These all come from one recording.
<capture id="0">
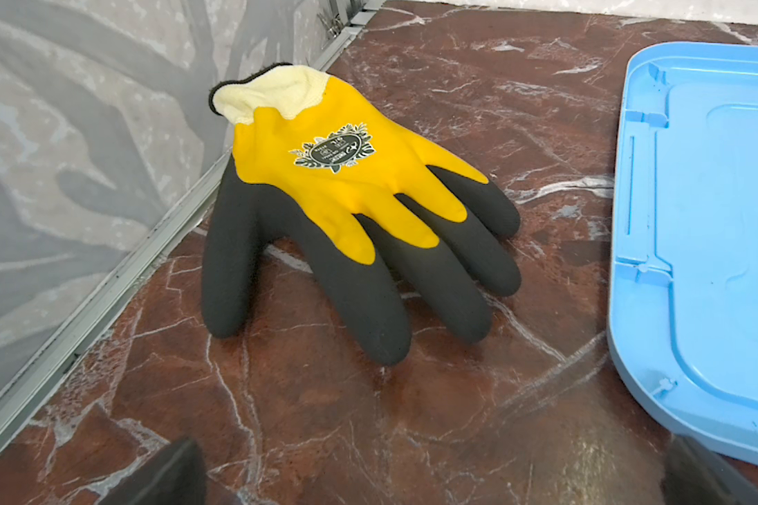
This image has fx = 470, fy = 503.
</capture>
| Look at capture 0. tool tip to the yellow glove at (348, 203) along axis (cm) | 13.2 |
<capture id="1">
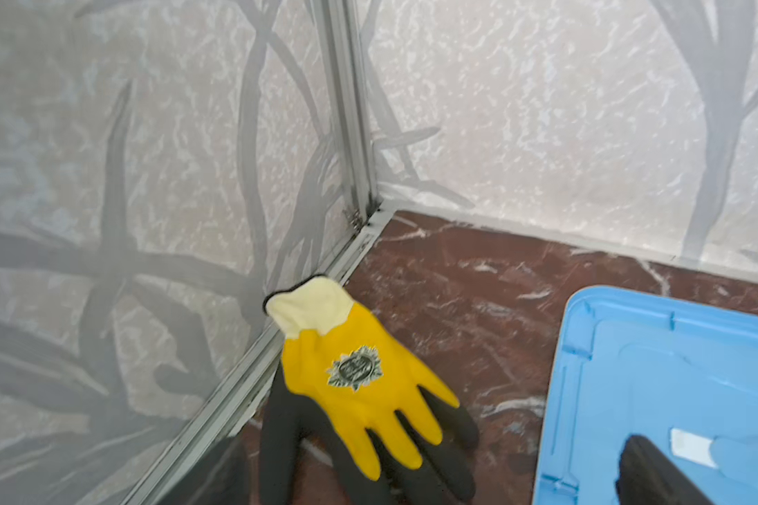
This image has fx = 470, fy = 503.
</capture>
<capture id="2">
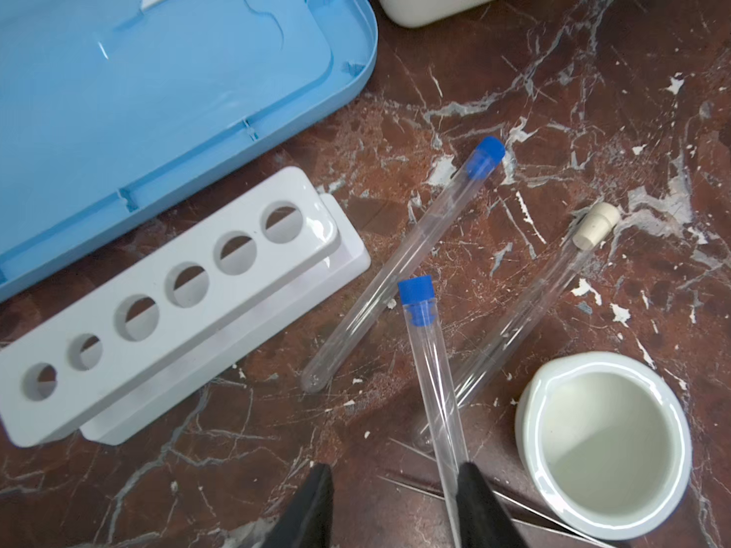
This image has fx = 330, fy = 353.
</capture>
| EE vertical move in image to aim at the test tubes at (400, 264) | up |
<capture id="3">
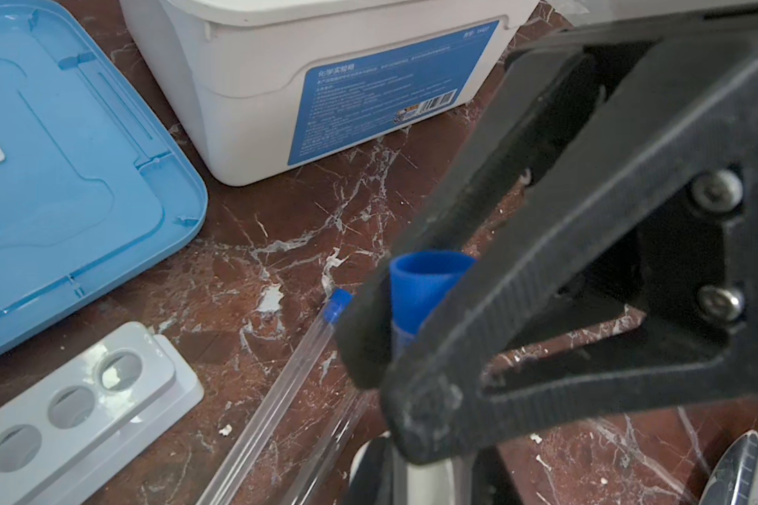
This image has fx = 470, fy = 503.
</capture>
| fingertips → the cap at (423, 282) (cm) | 4.0 |
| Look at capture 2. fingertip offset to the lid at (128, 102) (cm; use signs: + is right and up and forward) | (-14.9, 9.4, 15.5) |
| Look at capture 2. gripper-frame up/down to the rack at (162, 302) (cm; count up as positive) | 2.7 |
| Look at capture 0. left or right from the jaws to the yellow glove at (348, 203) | left |
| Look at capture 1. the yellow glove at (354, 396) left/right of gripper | left |
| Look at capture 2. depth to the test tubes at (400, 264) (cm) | 18.5 |
